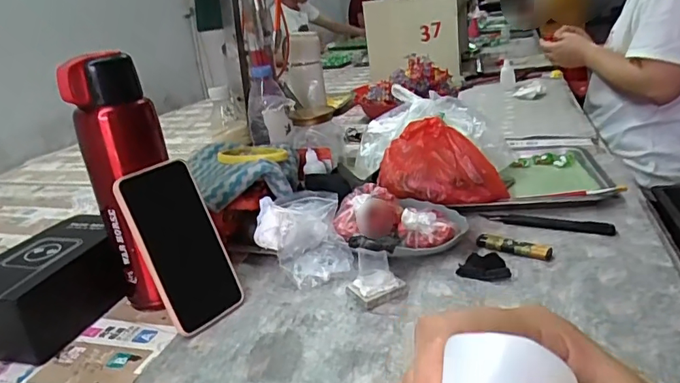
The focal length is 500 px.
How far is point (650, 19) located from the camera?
933mm

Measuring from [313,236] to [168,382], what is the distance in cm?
21.3

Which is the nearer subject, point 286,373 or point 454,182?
point 286,373

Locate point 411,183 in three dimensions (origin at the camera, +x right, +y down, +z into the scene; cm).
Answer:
(9.0, -1.0, 63.7)

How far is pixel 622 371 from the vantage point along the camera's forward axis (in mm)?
161

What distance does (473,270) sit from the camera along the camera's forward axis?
0.516m

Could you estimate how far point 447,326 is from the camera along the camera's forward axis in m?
0.155

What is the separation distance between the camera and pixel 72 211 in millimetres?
820

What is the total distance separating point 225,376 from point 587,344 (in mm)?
336

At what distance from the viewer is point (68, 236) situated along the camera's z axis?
55.8cm

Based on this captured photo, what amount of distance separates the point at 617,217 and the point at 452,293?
241 mm

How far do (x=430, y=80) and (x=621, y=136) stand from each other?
425 millimetres

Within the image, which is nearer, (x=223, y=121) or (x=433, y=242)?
(x=433, y=242)

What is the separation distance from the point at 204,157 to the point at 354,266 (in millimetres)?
305

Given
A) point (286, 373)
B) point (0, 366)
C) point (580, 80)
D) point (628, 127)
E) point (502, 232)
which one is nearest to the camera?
point (286, 373)

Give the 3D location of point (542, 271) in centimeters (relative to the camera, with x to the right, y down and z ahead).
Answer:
(20.5, 8.1, 50.9)

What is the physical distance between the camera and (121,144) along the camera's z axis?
1.607ft

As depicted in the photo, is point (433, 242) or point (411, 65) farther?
point (411, 65)

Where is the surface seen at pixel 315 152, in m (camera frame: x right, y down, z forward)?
(-0.036, -0.057, 0.733)

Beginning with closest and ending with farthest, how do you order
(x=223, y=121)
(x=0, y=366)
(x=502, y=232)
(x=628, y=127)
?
1. (x=0, y=366)
2. (x=502, y=232)
3. (x=223, y=121)
4. (x=628, y=127)

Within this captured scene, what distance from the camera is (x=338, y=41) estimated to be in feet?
8.846

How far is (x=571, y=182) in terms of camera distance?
743 millimetres

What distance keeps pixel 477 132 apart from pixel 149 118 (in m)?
0.437
